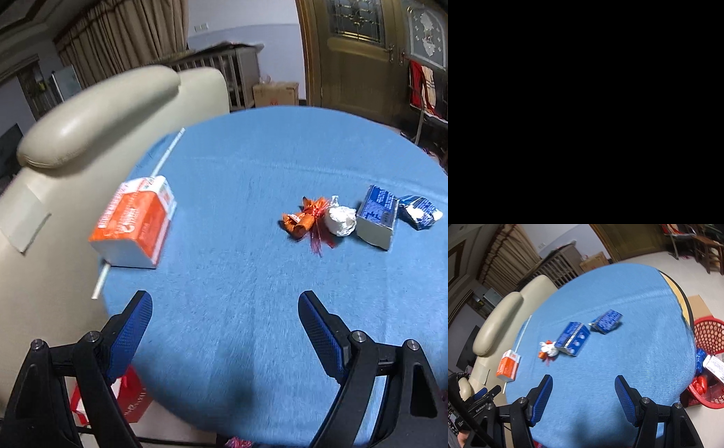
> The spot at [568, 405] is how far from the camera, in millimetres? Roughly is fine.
About 232 mm.
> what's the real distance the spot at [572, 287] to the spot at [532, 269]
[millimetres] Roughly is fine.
About 1915 mm.
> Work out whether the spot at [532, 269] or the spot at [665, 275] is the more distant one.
The spot at [532, 269].
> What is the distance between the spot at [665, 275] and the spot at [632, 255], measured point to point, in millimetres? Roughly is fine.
About 2319 mm.
